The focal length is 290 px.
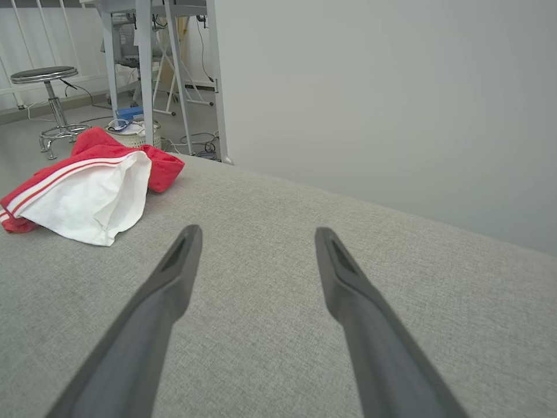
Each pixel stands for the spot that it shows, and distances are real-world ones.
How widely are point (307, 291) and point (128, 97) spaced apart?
3.113 metres

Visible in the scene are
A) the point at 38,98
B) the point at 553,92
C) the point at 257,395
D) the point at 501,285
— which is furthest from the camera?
the point at 38,98

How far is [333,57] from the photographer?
21.16 inches

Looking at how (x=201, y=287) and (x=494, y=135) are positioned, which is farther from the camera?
(x=494, y=135)

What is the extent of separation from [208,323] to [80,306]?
0.113 metres

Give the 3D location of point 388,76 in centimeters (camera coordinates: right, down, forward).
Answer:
(18.6, -22.6, 50.2)

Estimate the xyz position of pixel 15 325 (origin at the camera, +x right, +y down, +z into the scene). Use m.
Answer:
(-0.214, 0.096, 0.206)

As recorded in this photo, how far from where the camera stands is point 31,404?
161 millimetres

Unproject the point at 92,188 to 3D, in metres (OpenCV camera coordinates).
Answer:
(-0.221, -0.024, 0.317)

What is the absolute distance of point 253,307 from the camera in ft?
0.729

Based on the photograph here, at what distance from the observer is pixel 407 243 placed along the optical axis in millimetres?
301

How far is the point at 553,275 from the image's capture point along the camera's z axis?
0.894 feet

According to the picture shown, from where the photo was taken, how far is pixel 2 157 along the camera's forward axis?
1.674 meters

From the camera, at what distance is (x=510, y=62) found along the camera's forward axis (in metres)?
0.413

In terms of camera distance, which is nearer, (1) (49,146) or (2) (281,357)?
(2) (281,357)

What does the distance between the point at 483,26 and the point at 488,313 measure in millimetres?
399

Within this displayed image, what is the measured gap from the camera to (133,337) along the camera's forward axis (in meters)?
0.061

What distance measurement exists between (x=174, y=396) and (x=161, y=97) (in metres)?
2.843

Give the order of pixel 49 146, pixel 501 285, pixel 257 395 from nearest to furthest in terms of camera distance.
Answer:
pixel 257 395
pixel 501 285
pixel 49 146

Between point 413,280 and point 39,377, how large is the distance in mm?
293

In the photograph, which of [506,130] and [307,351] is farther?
[506,130]

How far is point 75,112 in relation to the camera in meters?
2.421

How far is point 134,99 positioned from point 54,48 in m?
0.842
